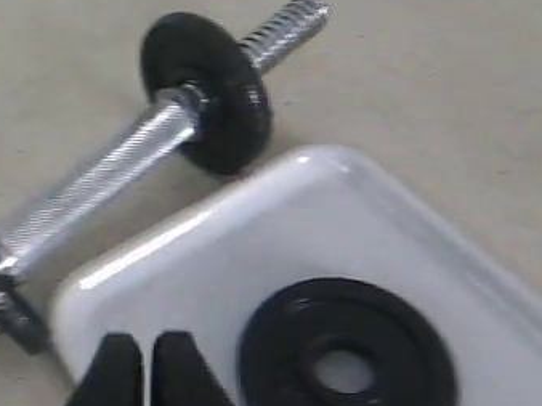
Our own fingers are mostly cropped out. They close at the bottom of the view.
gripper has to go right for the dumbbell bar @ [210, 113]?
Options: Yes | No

Yes

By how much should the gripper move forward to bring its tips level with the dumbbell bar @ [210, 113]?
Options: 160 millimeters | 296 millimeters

296 millimeters

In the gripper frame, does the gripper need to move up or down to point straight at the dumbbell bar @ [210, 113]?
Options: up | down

down

